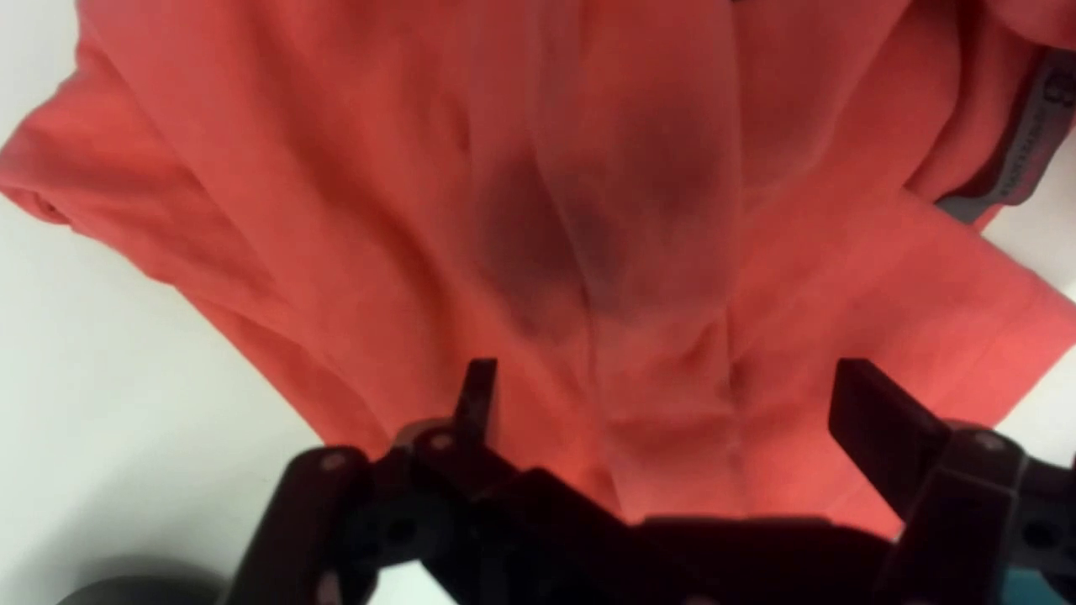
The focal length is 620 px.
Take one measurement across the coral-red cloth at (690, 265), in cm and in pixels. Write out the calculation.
Actual span ≈ 24.9 cm
Endpoints: (137, 265), (1016, 265)
Span in pixels = 1016 - 137 = 879 px
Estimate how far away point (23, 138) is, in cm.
17.2
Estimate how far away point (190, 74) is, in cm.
15.6
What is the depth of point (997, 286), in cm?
16.8
